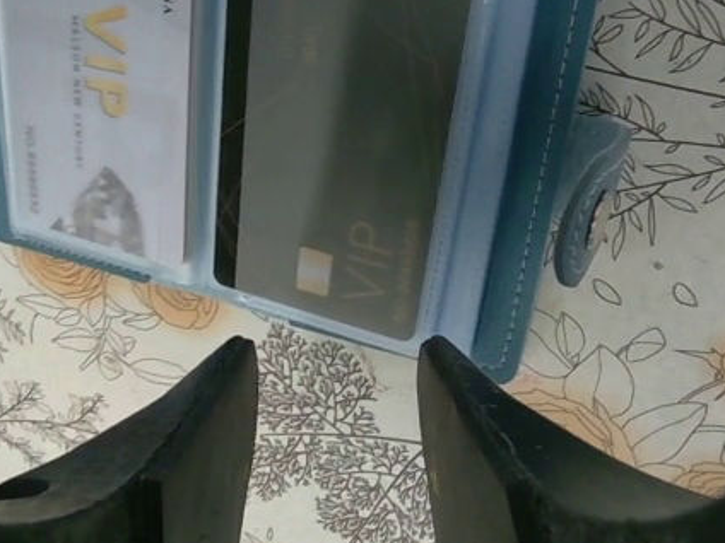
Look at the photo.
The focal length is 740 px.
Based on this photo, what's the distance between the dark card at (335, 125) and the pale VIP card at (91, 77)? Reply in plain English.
Just about 6.5 cm.

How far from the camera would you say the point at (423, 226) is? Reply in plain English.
Depth: 16.0 cm.

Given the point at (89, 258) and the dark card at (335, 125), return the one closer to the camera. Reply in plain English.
That would be the dark card at (335, 125).

